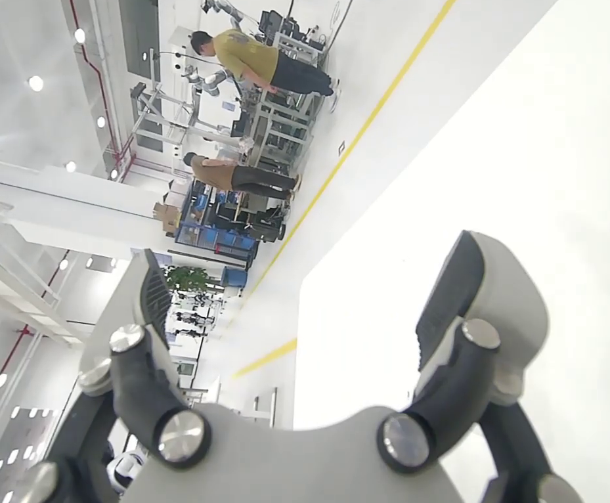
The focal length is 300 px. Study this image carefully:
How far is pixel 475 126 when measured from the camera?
1.382ft

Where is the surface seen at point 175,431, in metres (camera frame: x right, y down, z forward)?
(-0.025, 0.034, 0.058)

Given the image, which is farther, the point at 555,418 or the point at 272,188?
the point at 272,188

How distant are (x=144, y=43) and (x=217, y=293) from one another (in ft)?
16.724

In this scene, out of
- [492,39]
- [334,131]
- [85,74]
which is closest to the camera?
[492,39]

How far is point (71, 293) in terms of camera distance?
633.7 centimetres

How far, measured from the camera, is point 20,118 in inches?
165.34

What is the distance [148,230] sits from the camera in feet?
18.204

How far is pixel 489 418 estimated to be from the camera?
0.258ft

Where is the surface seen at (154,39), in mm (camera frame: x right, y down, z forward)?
(-2836, -3997, 5122)

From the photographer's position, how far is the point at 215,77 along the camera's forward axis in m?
3.436

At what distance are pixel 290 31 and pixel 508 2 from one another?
4.006 meters

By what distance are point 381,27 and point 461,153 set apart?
9.298 feet

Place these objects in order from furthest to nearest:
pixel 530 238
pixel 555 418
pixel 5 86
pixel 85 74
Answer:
pixel 85 74 > pixel 5 86 > pixel 530 238 > pixel 555 418

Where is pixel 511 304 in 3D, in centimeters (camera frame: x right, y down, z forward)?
(5.2, 1.3, 7.7)

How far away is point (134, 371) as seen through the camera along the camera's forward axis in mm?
75

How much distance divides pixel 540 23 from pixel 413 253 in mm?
339

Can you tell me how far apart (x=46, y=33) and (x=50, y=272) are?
4509 millimetres

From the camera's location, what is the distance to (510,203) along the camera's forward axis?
1.137ft

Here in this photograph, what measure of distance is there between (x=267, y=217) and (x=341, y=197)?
198.8 cm

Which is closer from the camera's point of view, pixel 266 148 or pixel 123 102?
pixel 266 148

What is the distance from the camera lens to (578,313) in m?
0.270

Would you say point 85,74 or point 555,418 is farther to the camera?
point 85,74
